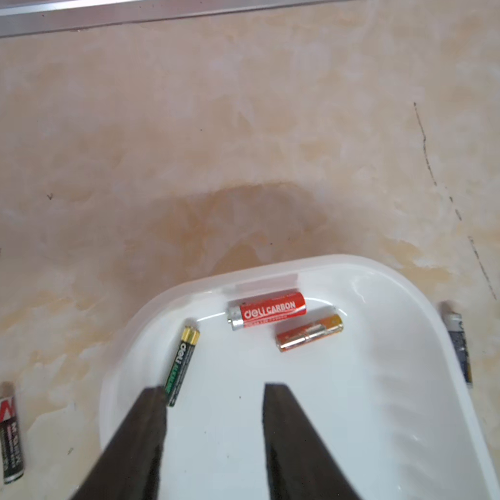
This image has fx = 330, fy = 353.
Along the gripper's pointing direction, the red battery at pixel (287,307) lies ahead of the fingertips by 0.097 meters.
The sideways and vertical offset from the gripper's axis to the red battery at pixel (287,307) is 0.047 meters right and 0.051 meters down.
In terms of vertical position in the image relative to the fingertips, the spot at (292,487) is further down.
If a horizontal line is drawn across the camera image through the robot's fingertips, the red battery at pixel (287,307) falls above it.
